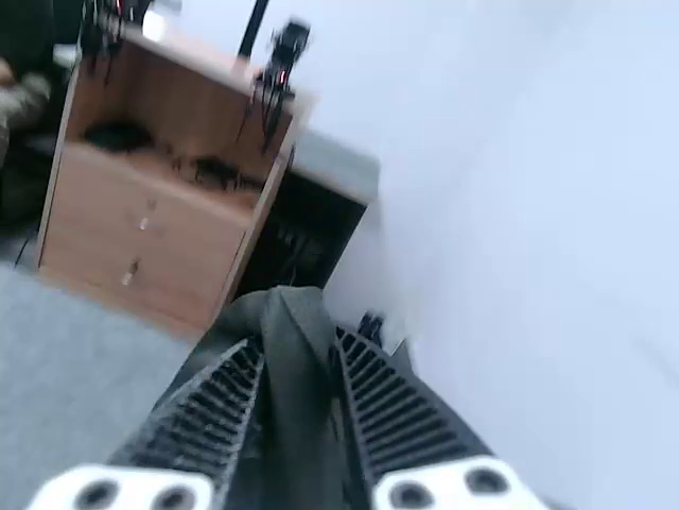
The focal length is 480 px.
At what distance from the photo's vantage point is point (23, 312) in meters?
0.59

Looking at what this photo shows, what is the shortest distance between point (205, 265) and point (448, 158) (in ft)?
2.59

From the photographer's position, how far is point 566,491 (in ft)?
2.06

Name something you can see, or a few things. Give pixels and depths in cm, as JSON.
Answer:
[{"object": "dark cloth", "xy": [289, 426], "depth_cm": 11.0}]

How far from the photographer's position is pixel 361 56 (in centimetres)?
144.4

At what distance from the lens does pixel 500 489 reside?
7.7 centimetres

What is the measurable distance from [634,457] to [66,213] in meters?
1.16

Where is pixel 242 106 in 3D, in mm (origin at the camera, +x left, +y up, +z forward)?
(223, 347, 1189)

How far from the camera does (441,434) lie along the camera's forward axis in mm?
88

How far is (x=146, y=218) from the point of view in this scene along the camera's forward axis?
3.669 feet

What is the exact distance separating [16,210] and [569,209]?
144.5 cm

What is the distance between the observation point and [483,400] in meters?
0.88

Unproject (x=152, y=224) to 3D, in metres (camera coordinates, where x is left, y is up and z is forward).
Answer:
(0.421, 0.054, 1.124)

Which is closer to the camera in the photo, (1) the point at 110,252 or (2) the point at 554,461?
(2) the point at 554,461

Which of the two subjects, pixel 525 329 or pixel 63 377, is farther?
pixel 525 329

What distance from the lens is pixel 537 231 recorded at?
0.90 m

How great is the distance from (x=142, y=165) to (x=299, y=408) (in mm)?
1122

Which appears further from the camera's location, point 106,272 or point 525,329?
point 106,272
